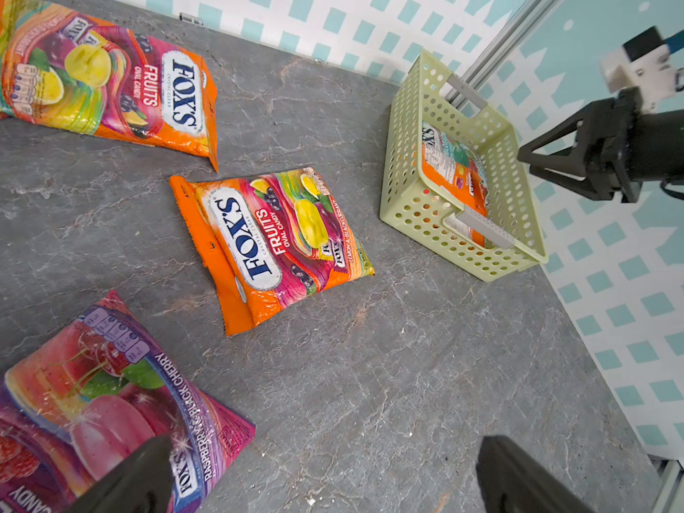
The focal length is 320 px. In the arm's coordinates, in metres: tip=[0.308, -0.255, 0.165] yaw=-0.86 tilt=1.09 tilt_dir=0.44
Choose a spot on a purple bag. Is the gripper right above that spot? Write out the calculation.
Purple bag: at (57, 420)
Spot straight below the gripper: (219, 473)
Offset right in the picture ≈ -0.088 m
Offset up in the picture ≈ 0.020 m
Picture right, in the arm's axes = (cos(yaw), sin(yaw)) = (cos(-0.86), sin(-0.86)) = (0.652, -0.758)
Picture up, in the arm's axes = (-sin(yaw), cos(yaw)) = (0.758, 0.652)
Move = offset right × picture right + offset up × picture up = -0.088 × (0.652, -0.758) + 0.020 × (0.758, 0.652) = (-0.042, 0.080) m
New position = tip + move = (0.308, -0.255) + (-0.042, 0.080) = (0.266, -0.175) m
Distance to move = √((-0.042)² + 0.080²) = 0.090 m
Lined up (within 0.02 m)? 0.090 ≥ 0.02, so no
